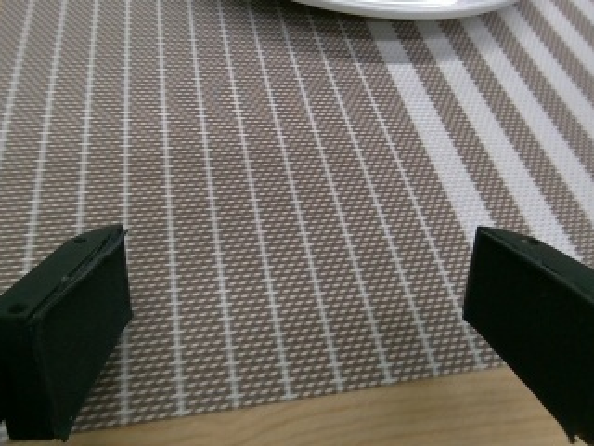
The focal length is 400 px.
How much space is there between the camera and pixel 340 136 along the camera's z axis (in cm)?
14.5

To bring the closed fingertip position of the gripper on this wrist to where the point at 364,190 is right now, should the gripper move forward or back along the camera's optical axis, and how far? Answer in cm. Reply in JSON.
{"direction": "forward", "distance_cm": 2.2}

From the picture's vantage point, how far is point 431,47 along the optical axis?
0.585 ft

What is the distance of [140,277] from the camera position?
0.363 ft

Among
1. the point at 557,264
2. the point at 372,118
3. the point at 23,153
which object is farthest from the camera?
the point at 372,118

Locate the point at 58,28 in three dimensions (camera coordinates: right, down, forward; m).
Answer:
(-0.095, -0.077, 0.152)

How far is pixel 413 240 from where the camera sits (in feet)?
0.42

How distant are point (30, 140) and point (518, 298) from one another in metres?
0.14

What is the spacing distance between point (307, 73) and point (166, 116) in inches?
2.28

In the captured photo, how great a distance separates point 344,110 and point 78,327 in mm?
117

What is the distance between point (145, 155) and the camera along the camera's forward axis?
130 mm

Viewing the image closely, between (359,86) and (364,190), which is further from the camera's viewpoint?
(359,86)

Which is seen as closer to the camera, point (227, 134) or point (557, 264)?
point (557, 264)

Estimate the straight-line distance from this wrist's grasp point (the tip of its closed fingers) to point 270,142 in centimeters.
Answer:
4.5

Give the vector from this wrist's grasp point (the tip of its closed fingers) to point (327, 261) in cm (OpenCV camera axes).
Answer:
(0.9, 0.4, 0.8)

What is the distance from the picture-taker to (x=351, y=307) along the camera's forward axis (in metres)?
0.12

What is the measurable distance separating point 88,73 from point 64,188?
50mm

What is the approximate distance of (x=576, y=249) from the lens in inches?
5.39

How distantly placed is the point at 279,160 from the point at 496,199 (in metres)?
0.07

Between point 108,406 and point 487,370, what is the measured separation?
0.10m

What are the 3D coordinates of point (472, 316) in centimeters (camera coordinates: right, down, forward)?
(4.0, 2.1, 9.6)

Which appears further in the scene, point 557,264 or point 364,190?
point 364,190

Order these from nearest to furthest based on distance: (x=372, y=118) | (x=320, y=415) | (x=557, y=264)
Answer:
(x=557, y=264) < (x=320, y=415) < (x=372, y=118)

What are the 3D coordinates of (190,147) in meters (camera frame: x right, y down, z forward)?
(-0.036, -0.025, 0.133)

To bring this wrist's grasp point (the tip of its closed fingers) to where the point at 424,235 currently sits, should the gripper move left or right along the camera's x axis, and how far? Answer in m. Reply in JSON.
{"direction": "right", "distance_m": 0.040}

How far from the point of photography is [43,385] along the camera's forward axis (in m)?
0.06

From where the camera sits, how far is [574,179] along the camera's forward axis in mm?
151
